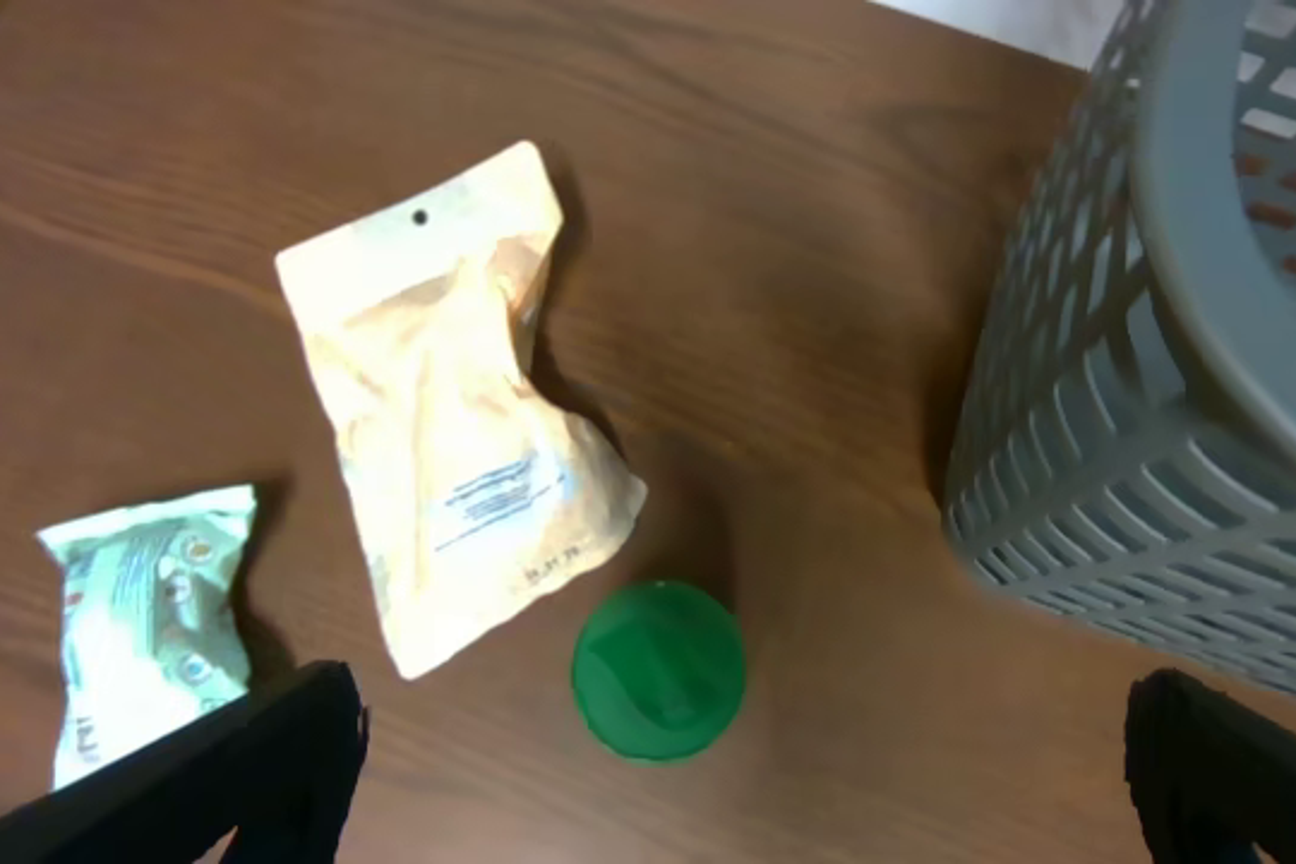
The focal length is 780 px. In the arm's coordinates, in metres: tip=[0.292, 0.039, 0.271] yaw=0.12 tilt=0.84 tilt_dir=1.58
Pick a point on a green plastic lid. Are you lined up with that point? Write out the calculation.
Green plastic lid: pixel (658, 673)
Going straight down, the gripper lands at: (672, 731)
Error right in the image ≈ -0.007 m
Error up in the image ≈ 0.020 m
Image right, in the arm's axes = (cos(yaw), sin(yaw)) = (cos(0.12), sin(0.12)) = (0.993, 0.120)
Image up, in the arm's axes = (-sin(yaw), cos(yaw)) = (-0.120, 0.993)
Move = error right * image right + error up * image up = -0.007 * (0.993, 0.120) + 0.020 * (-0.120, 0.993) = (-0.009, 0.019) m
Goal = tip + move = (0.292, 0.039) + (-0.009, 0.019) = (0.283, 0.058) m
Distance to move = sqrt((-0.009)^2 + 0.019^2) = 0.021 m
Lined up (within 0.02 m)? 0.021 >= 0.02, so no
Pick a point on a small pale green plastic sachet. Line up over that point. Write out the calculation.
Small pale green plastic sachet: pixel (150, 630)
Going straight down, the gripper lands at: (672, 731)
Error right in the image ≈ -0.204 m
Error up in the image ≈ 0.035 m
Image right, in the arm's axes = (cos(yaw), sin(yaw)) = (cos(0.12), sin(0.12)) = (0.993, 0.120)
Image up, in the arm's axes = (-sin(yaw), cos(yaw)) = (-0.120, 0.993)
Move = error right * image right + error up * image up = -0.204 * (0.993, 0.120) + 0.035 * (-0.120, 0.993) = (-0.207, 0.010) m
Goal = tip + move = (0.292, 0.039) + (-0.207, 0.010) = (0.085, 0.049) m
Distance to move = sqrt((-0.207)^2 + 0.010^2) = 0.207 m
Lined up before moving (within 0.02 m)? 0.207 >= 0.02, so no
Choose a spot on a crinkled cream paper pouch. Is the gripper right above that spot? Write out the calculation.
Crinkled cream paper pouch: pixel (457, 409)
Going straight down, the gripper lands at: (672, 731)
Error right in the image ≈ -0.104 m
Error up in the image ≈ 0.139 m
Image right, in the arm's axes = (cos(yaw), sin(yaw)) = (cos(0.12), sin(0.12)) = (0.993, 0.120)
Image up, in the arm's axes = (-sin(yaw), cos(yaw)) = (-0.120, 0.993)
Move = error right * image right + error up * image up = -0.104 * (0.993, 0.120) + 0.139 * (-0.120, 0.993) = (-0.120, 0.126) m
Goal = tip + move = (0.292, 0.039) + (-0.120, 0.126) = (0.172, 0.165) m
Distance to move = sqrt((-0.120)^2 + 0.126^2) = 0.174 m
Lined up (within 0.02 m)? 0.174 >= 0.02, so no
